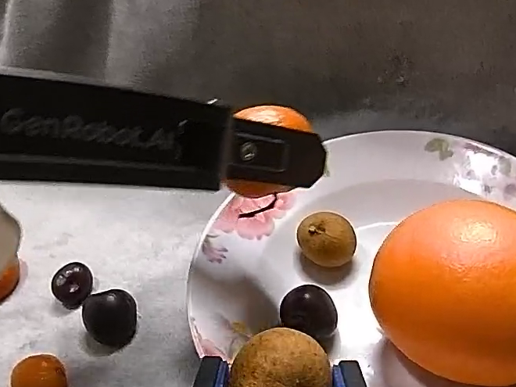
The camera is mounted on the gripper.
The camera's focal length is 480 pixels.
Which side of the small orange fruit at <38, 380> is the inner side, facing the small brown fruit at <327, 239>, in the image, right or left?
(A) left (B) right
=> B
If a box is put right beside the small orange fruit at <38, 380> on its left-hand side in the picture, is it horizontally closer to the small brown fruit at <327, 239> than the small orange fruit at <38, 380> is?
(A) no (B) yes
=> A
